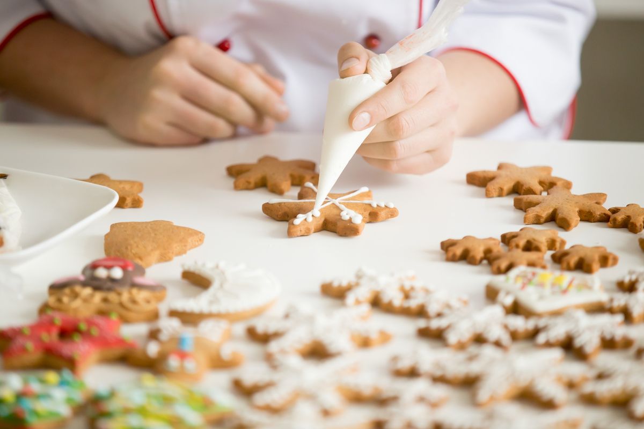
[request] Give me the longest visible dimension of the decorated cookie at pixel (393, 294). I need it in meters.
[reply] approx. 0.080 meters
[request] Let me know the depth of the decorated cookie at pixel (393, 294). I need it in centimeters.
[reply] approx. 55.5 centimeters
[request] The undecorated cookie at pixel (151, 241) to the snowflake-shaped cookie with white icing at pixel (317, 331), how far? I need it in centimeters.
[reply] approx. 14.8 centimeters
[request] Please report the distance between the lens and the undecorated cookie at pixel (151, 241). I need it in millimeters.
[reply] approx. 615 millimeters
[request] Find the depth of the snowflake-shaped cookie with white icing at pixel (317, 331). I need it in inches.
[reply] approx. 20.3 inches
